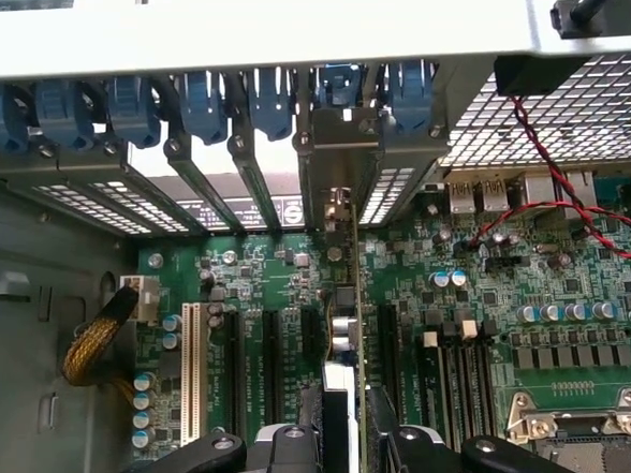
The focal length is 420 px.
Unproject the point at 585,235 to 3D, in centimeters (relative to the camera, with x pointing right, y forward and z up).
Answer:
(14.8, 23.3, 0.1)

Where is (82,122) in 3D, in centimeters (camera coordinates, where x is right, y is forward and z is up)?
(-6.9, 12.2, 3.3)

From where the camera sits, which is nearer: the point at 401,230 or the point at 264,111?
the point at 264,111

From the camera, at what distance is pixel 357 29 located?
0.093 metres

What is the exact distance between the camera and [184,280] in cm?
23.2

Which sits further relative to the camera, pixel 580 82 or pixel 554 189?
pixel 554 189

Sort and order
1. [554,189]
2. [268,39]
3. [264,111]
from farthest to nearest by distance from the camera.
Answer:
[554,189], [264,111], [268,39]

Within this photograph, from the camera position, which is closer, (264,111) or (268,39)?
(268,39)

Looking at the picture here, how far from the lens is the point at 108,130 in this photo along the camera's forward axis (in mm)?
131

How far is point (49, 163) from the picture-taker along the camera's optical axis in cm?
13.0

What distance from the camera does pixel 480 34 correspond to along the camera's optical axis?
9.3cm

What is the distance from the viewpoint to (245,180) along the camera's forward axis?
6.00 inches

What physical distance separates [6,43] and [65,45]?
0.013 m

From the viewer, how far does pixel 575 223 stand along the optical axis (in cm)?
22.3

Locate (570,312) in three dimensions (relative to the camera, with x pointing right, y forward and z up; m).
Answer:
(0.134, 0.223, -0.040)

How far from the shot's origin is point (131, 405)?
0.727 feet

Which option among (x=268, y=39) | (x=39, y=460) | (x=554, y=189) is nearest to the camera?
(x=268, y=39)

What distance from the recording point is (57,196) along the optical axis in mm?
155

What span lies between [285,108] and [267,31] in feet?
0.107

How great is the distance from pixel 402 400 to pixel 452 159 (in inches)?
4.89

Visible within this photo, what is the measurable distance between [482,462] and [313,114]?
10.5cm

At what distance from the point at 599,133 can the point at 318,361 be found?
16.7 cm

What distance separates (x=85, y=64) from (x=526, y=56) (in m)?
0.101
